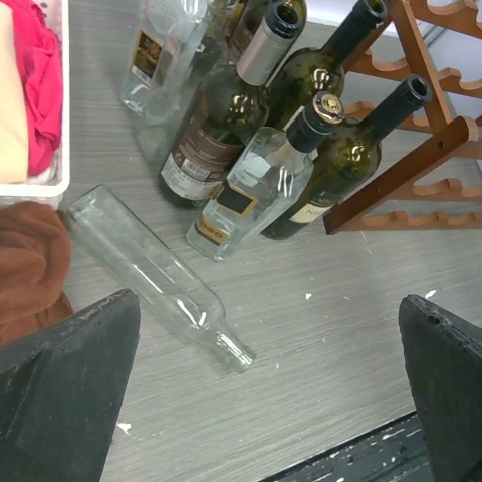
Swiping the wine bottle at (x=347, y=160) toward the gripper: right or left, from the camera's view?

left

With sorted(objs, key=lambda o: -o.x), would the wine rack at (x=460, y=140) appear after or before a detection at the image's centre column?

before

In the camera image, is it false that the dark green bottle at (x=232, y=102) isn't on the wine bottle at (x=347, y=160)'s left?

yes

